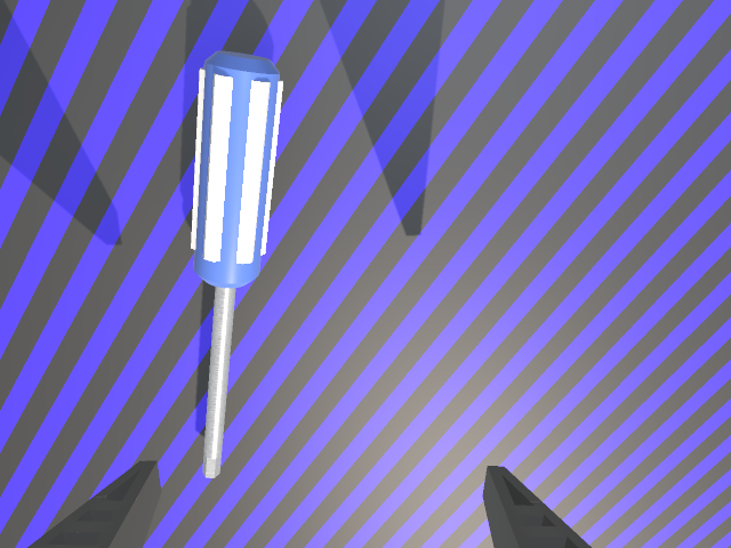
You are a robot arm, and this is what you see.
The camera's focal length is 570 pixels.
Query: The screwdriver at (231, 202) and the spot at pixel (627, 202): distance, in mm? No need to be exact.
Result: 130 mm
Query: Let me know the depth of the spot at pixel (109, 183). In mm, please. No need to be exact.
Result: 179 mm
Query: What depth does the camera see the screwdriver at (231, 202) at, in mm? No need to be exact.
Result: 162 mm
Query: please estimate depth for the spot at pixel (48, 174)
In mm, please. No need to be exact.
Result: 176 mm
